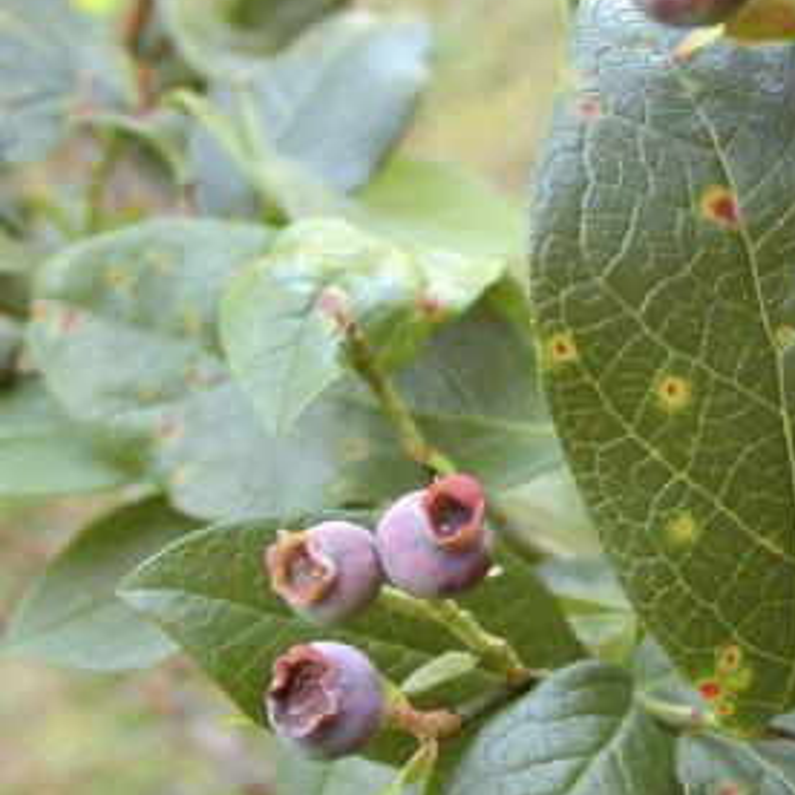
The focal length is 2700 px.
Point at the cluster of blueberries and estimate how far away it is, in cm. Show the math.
Position in the image: (352, 583)
Endpoints: (280, 738), (450, 476)
Size in the image = sqrt((450 - 280)^2 + (738 - 476)^2) = 312 px
True size ≈ 2.6 cm
Depth = focal length * true size / size in the image = 2700 * 2.6 / 312 = 22.5 cm
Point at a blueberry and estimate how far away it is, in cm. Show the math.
Position in the image: (436, 540)
Endpoints: (404, 591), (470, 479)
Size in the image = sqrt((470 - 404)^2 + (591 - 479)^2) = 130 px
True size ≈ 1.1 cm
Depth = focal length * true size / size in the image = 2700 * 1.1 / 130 = 22.8 cm
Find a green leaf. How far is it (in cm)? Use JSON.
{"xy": [753, 344], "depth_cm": 22.7}
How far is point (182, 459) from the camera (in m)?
0.295
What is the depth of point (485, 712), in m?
0.251
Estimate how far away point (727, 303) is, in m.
0.226
